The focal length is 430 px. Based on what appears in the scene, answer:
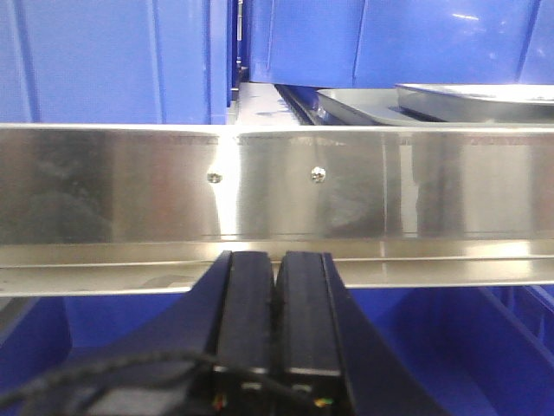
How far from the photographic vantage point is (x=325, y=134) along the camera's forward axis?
0.216 meters

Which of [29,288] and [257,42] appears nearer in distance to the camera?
[29,288]

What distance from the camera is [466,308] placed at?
82.0 centimetres

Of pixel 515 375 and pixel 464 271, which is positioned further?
pixel 515 375

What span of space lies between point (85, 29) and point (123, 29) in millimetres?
17

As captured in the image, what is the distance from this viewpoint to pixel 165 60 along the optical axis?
239mm

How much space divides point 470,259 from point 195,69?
0.643 feet

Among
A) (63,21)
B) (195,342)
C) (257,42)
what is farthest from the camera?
(257,42)

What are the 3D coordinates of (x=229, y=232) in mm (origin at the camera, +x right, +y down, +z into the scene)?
(-21, 24, 236)

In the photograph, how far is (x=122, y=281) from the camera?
23.9cm

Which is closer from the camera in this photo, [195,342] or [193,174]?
[195,342]

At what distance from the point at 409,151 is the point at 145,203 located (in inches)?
5.62

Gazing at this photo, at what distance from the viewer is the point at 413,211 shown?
0.239m

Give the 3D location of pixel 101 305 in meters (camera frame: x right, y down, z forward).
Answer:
(-0.334, 0.235, 0.866)

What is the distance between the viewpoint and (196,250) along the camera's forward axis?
0.796 feet

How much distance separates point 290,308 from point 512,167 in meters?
0.195

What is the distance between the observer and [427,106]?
34.6 cm

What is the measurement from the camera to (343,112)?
334mm

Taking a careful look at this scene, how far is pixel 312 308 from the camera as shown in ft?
0.294

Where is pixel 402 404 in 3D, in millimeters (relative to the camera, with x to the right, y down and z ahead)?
(20, 32, 63)

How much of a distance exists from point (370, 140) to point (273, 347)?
0.162m

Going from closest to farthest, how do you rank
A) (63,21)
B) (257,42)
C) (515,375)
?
(63,21) < (257,42) < (515,375)

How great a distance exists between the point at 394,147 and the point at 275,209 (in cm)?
7.1
